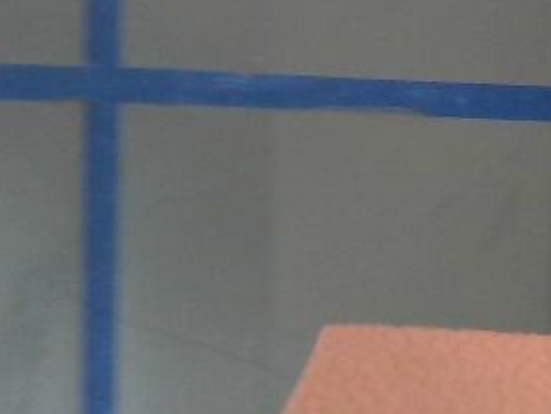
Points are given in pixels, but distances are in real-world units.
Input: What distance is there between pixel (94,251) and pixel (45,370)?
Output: 37 millimeters
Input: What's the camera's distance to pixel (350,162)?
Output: 255 millimeters
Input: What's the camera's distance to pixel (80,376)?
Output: 268 millimeters
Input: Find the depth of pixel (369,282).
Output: 255 millimeters
